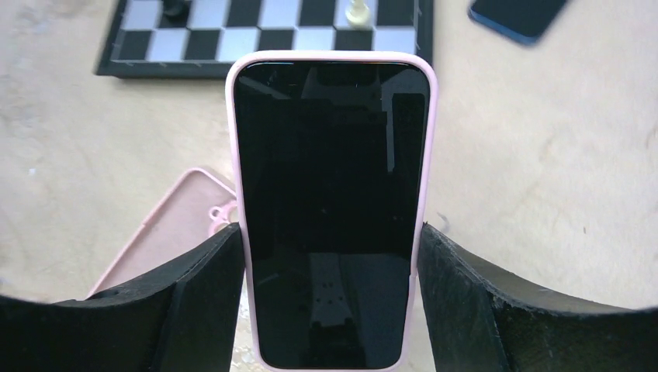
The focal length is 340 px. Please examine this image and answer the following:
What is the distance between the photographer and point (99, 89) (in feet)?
1.114

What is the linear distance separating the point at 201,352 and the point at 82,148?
1.058 ft

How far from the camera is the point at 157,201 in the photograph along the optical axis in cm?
30.0

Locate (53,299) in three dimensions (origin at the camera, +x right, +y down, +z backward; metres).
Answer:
(-0.244, 0.094, -0.288)

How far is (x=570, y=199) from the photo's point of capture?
10.24 inches

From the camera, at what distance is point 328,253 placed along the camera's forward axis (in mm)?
140

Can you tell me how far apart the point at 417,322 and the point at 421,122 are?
0.181 meters

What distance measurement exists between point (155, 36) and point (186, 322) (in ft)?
1.087

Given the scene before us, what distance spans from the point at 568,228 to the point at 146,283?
28.3 cm

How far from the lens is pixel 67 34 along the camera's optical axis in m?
0.364

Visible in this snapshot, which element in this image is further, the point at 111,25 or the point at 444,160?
the point at 111,25

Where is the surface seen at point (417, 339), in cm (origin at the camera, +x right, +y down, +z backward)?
(6.1, 11.0, -24.7)

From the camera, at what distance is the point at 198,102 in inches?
12.65

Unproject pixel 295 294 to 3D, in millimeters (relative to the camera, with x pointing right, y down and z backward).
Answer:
(-18, 46, -149)

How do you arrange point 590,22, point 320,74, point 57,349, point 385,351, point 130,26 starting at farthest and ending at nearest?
point 130,26 → point 590,22 → point 385,351 → point 320,74 → point 57,349

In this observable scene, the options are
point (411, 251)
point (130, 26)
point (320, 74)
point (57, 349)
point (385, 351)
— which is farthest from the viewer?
point (130, 26)

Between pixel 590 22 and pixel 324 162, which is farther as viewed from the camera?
pixel 590 22

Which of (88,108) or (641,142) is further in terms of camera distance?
(88,108)

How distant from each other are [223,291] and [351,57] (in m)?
0.089

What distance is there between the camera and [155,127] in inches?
12.59

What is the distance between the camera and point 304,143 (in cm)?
12.2

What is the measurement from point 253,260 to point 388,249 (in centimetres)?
5.6

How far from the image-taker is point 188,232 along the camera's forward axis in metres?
0.289
